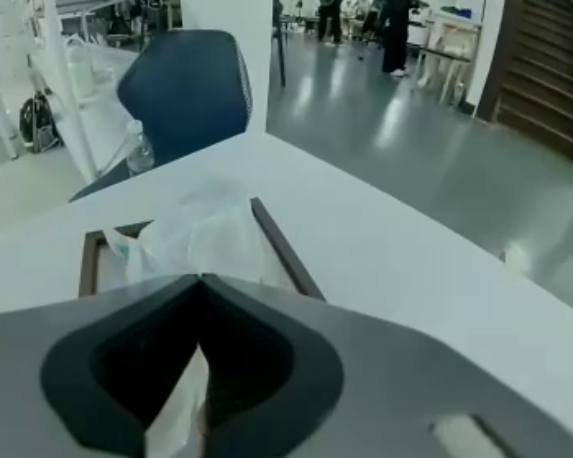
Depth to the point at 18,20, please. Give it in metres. 1.532 metres
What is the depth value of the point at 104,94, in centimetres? 60.2 centimetres
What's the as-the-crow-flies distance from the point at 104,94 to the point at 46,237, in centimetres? 70.8 centimetres
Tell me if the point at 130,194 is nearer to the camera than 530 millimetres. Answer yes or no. yes
